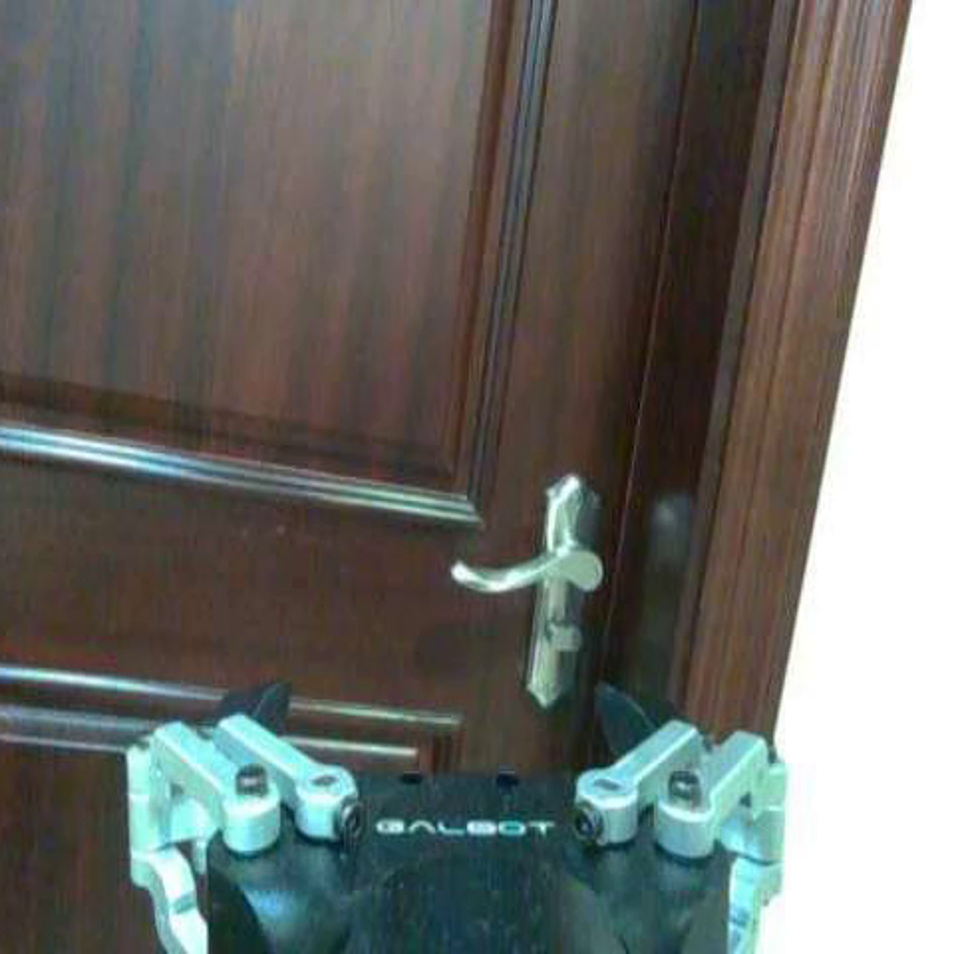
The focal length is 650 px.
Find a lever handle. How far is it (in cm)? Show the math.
Location: (573, 565)
Edges: (452, 572), (601, 568)
Size in pixels = sqrt((601 - 452)**2 + (572 - 568)**2) = 149 px
Physical size ~ 11.4 cm
Depth = focal length * physical size / size in pixels = 650 * 11.4 / 149 = 49.7 cm
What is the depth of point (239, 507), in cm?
49.0
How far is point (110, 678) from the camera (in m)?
0.493
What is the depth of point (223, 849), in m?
0.124
